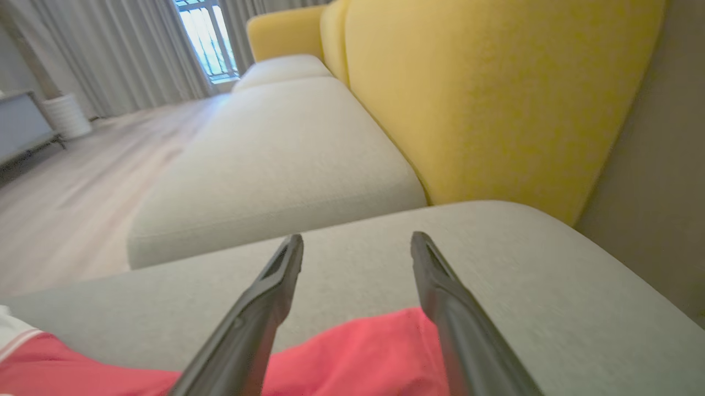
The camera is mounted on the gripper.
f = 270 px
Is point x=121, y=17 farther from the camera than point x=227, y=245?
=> yes
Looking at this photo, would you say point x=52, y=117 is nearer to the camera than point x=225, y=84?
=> yes
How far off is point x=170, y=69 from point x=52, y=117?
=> 4 ft
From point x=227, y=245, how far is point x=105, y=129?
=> 10 ft
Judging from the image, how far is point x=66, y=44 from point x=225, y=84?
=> 5 ft
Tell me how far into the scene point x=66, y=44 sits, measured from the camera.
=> 8 ft
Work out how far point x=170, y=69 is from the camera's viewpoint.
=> 9 ft
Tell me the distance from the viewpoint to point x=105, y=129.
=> 8 ft
